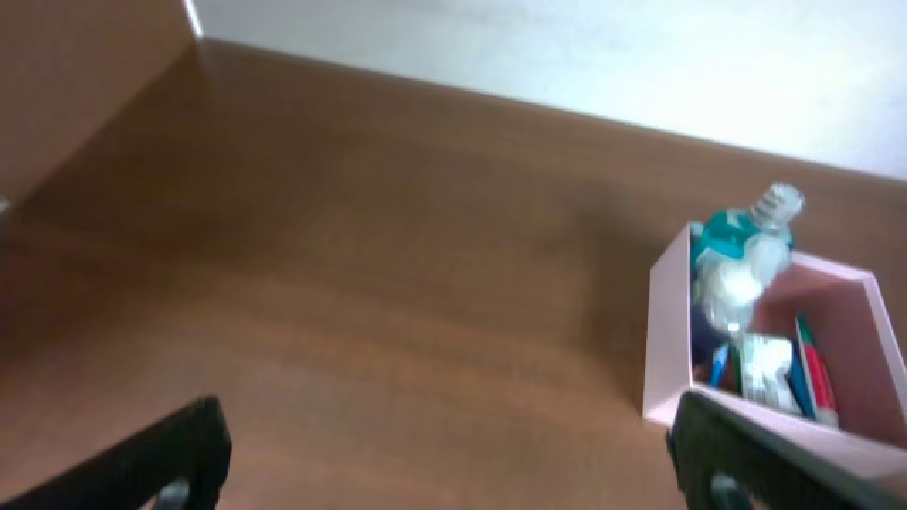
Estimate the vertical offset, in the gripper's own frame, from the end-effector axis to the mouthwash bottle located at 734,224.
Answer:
Shift 9 cm down.
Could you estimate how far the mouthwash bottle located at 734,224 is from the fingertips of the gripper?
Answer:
The gap is 44 cm.
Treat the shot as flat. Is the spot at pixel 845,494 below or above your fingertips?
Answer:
The spot at pixel 845,494 appears below the fingertips in the shot.
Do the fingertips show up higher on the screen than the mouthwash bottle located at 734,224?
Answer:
No.
